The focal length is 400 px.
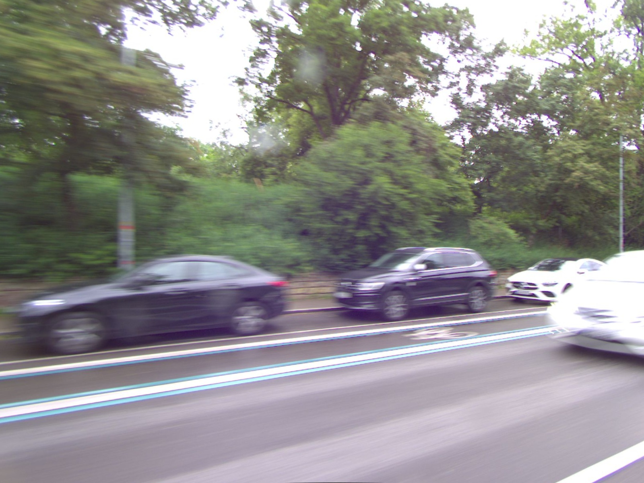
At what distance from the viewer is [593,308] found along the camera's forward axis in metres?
6.23

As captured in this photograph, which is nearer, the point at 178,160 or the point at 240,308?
the point at 240,308

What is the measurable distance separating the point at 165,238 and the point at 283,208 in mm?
5575

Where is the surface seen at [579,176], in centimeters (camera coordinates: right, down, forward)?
(1133, -272, 1701)

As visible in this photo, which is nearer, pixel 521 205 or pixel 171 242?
pixel 171 242

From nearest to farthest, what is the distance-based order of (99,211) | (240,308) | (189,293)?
(189,293)
(240,308)
(99,211)

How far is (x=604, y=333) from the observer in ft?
19.6

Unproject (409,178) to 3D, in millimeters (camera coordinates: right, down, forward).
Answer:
(2712, -1876, 12149)

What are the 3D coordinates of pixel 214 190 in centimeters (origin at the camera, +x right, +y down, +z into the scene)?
(-396, -178, 1479)

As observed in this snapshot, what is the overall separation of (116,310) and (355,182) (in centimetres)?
774

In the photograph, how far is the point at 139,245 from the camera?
9958 mm

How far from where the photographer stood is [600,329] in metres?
6.00

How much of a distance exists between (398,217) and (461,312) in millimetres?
4585

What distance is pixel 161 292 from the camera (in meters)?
6.60

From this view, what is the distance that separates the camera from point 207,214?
1342 cm

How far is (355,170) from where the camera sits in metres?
11.9

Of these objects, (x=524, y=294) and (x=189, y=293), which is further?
(x=524, y=294)

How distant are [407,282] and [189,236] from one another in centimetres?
613

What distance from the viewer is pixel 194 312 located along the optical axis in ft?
22.3

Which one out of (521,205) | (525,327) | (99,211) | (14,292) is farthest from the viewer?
(521,205)

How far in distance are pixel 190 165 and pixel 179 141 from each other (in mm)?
840

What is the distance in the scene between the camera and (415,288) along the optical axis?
9364 millimetres

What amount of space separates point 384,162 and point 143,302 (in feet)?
27.5
